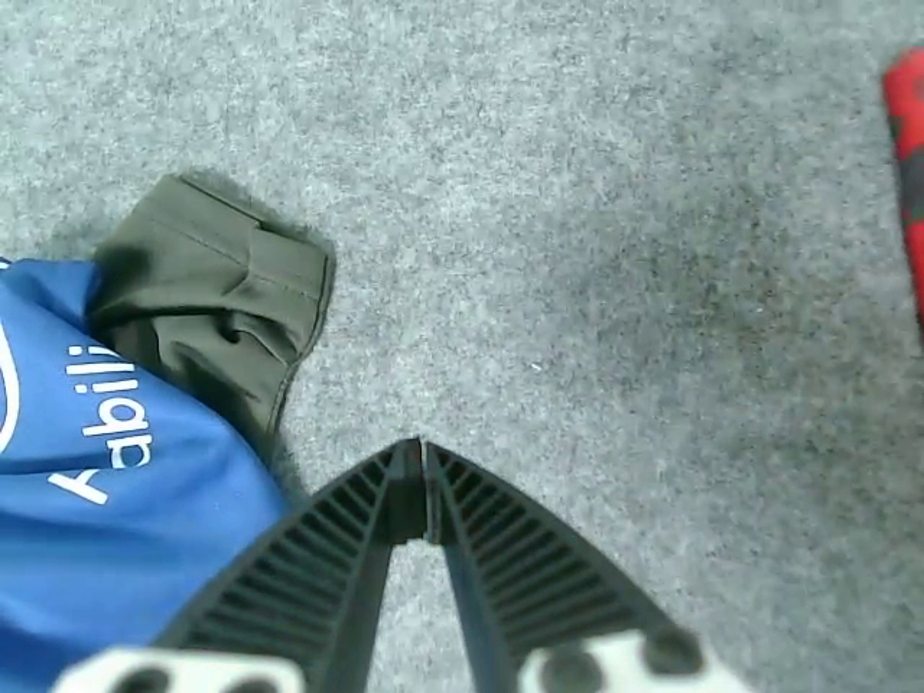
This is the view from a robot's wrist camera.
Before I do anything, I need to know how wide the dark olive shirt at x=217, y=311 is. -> approx. 83 mm
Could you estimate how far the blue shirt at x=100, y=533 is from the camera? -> approx. 199 mm
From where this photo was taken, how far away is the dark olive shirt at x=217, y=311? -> approx. 222 mm
